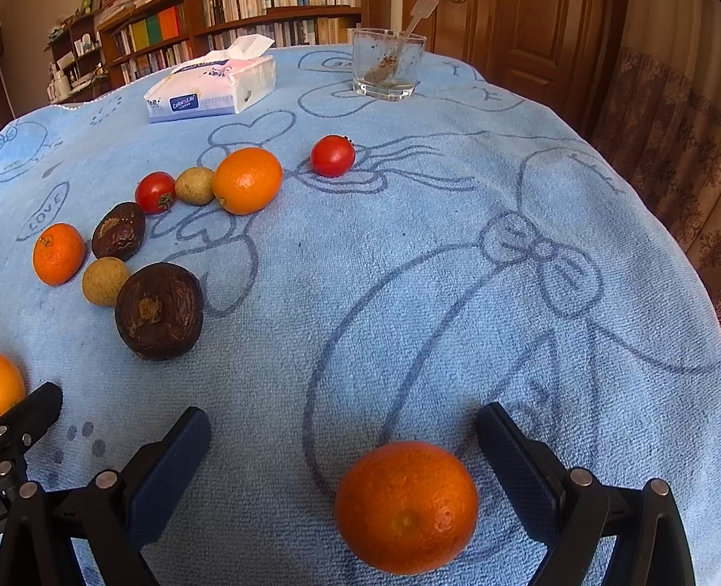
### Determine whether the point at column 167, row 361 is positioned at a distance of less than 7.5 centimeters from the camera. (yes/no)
No

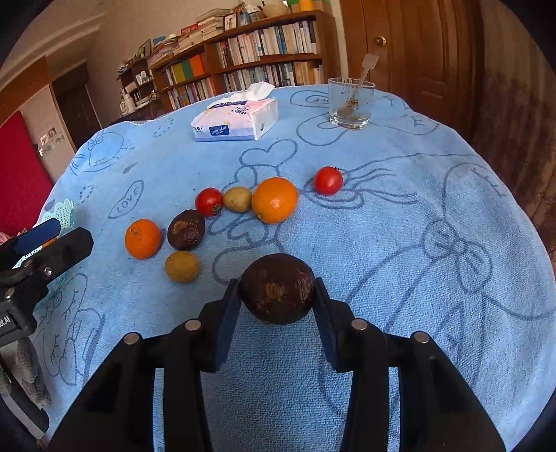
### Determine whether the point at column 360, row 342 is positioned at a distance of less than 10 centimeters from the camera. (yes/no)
Yes

